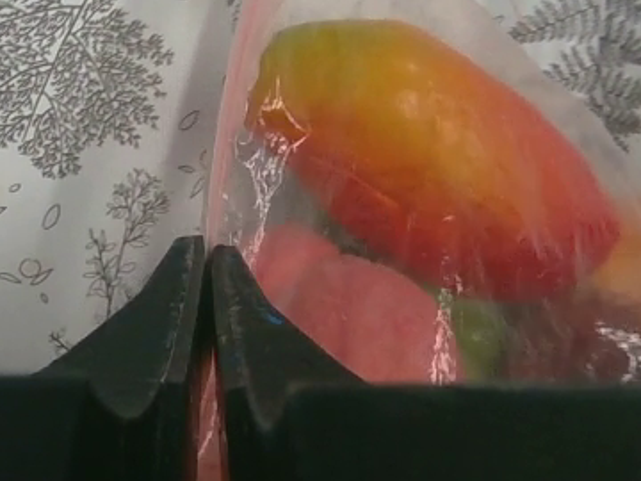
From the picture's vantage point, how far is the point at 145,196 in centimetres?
21.0

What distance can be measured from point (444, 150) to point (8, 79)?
126 mm

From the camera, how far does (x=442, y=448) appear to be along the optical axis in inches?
1.31

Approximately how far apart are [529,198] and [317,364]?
0.111m

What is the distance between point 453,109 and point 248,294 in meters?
0.085

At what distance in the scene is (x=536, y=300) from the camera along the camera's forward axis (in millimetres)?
199

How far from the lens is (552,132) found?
18.9 centimetres

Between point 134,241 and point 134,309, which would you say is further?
point 134,241

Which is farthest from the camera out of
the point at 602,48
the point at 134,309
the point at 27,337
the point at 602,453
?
the point at 602,48

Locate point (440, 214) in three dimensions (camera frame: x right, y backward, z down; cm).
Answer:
(2.9, -17.8, -0.7)

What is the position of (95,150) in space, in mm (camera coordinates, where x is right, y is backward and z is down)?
(-68, -204, -27)

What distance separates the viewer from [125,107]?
8.12 inches

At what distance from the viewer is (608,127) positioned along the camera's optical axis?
0.267 meters

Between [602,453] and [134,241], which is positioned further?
[134,241]

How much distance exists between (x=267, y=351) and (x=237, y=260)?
42 millimetres

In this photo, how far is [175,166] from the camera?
0.213 meters

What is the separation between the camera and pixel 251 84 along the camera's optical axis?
174 mm

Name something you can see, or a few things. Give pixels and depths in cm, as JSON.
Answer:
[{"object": "pink zip strip", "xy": [246, 43], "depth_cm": 17.2}]
